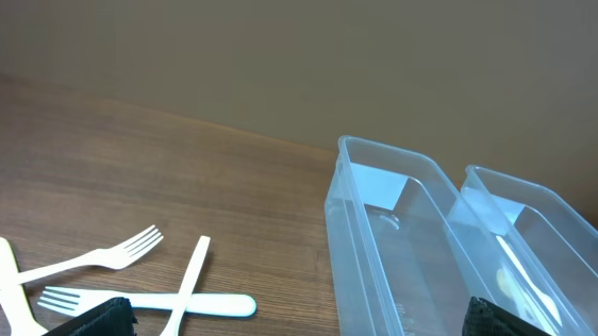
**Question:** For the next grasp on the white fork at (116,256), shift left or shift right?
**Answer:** From what I can see, left.

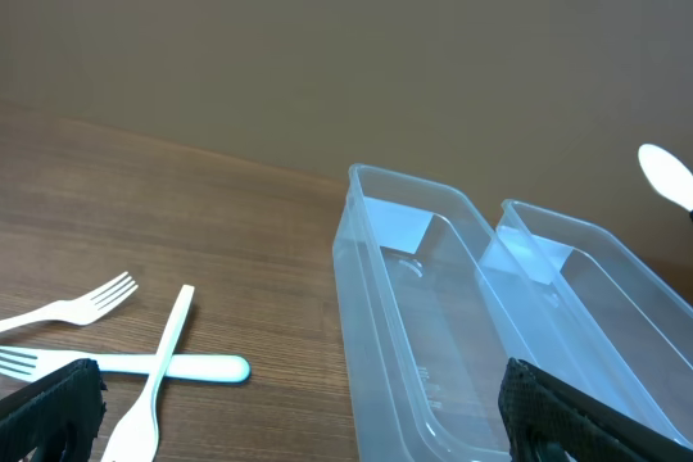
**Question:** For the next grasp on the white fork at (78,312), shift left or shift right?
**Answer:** From what I can see, left.

